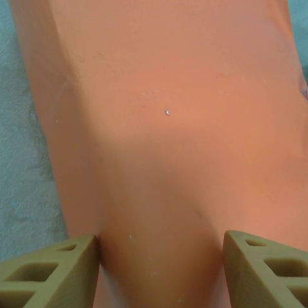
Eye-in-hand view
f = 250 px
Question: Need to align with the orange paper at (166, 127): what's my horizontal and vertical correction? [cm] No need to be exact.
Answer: 0cm to the right, 4cm up

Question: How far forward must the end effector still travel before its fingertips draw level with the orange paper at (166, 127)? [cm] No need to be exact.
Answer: 2cm

